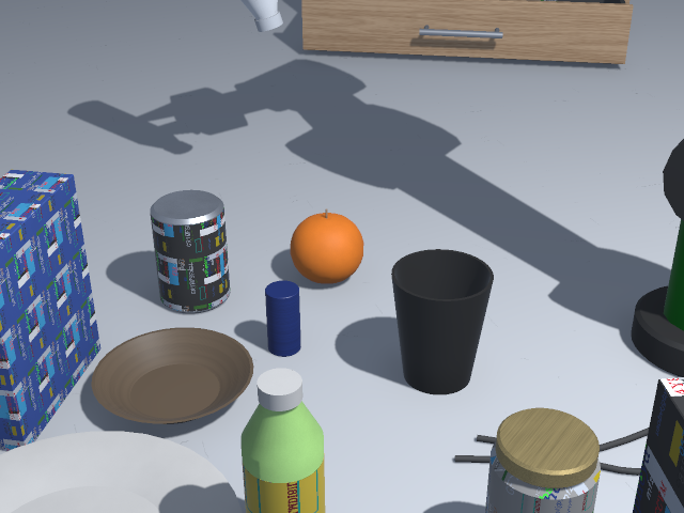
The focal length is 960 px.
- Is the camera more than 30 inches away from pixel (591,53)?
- Yes
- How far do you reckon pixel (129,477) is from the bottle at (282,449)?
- 7.7 inches
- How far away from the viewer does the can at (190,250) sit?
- 37.5 inches
